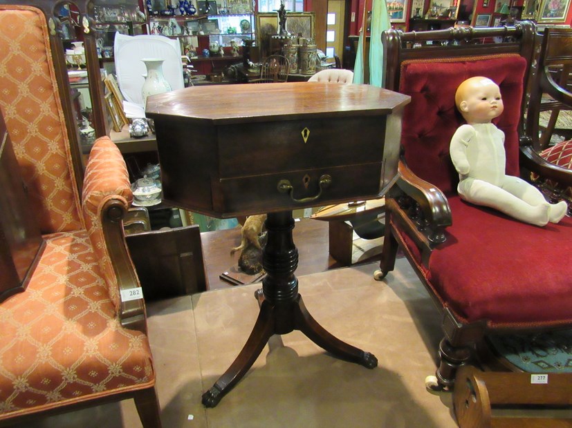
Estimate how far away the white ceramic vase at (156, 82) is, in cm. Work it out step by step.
Edges: (146, 58), (146, 105)
Actual size: about 18.3 cm
Apparent size = 105 - 58 = 47 px
Focal length: about 390 px
Distance from the camera = focal length * actual size / apparent size = 390 * 18.3 / 47 = 151.9 cm
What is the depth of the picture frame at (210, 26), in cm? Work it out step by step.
Edges: (202, 27), (219, 27)
Actual size: about 15.5 cm
Apparent size = 219 - 202 = 17 px
Distance from the camera = focal length * actual size / apparent size = 390 * 15.5 / 17 = 355.6 cm
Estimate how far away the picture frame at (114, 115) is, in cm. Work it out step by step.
Edges: (110, 93), (120, 131)
Actual size: about 17.2 cm
Apparent size = sqrt((120 - 110)^2 + (131 - 93)^2) = 39 px
Distance from the camera = focal length * actual size / apparent size = 390 * 17.2 / 39 = 172.0 cm
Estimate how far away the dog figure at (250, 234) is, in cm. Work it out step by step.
Edges: (266, 214), (231, 253)
Actual size: about 23.0 cm
Apparent size = sqrt((266 - 231)^2 + (253 - 214)^2) = 52 px
Distance from the camera = focal length * actual size / apparent size = 390 * 23.0 / 52 = 172.5 cm
